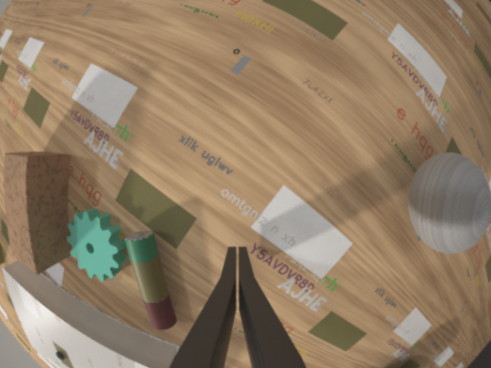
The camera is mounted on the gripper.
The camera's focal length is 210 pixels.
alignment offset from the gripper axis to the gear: 9 cm left and 1 cm up
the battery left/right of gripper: left
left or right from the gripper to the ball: right
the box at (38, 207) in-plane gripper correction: 13 cm left and 3 cm up
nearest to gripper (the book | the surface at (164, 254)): the surface at (164, 254)
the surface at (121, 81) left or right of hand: left
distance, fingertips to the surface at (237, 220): 2 cm
